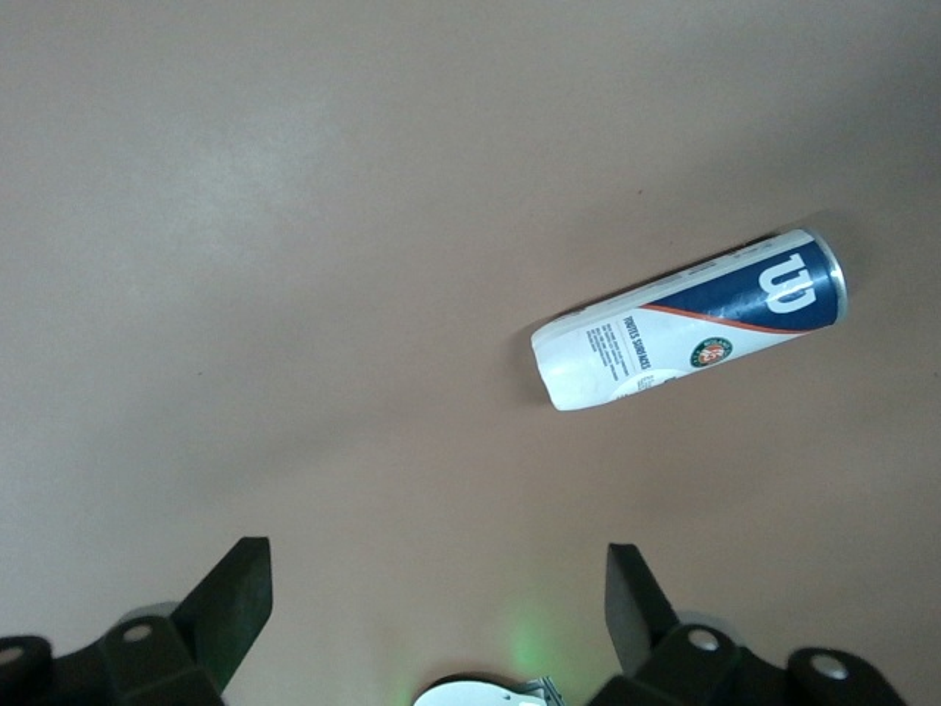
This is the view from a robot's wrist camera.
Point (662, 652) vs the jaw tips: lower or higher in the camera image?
lower
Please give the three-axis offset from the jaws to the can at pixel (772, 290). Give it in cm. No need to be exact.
21 to the right, then 9 up, then 23 forward
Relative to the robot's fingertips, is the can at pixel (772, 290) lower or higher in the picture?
higher
